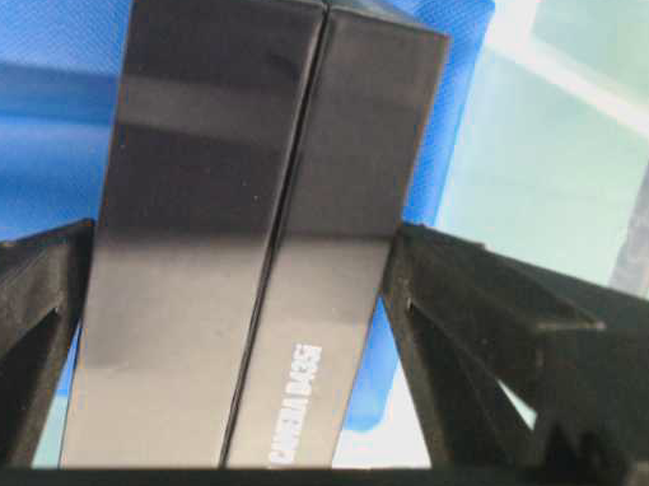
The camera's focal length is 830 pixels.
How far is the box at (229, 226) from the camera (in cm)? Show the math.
Actual span ~ 5.1 cm
Edges: (102, 206), (393, 253)
Span in pixels = sqrt((393 - 102)**2 + (253 - 206)**2) = 295 px
Depth = focal length * actual span / span in pixels = 830 * 5.1 / 295 = 14.3 cm
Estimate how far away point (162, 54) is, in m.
0.134
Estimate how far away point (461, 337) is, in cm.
12.1
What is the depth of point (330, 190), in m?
0.140
